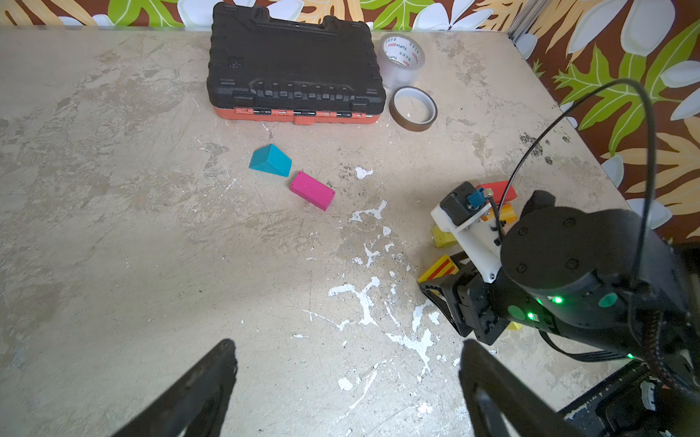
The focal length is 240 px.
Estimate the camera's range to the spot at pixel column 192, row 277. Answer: 11.5 inches.
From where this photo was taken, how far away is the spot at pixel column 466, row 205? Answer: Around 10.2 inches.
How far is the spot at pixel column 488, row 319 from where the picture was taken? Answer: It's about 10.0 inches away.
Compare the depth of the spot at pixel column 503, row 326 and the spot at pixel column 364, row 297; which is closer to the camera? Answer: The spot at pixel column 503, row 326, it seems.
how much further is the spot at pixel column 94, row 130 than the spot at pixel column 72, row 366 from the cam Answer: By about 3.6 inches.
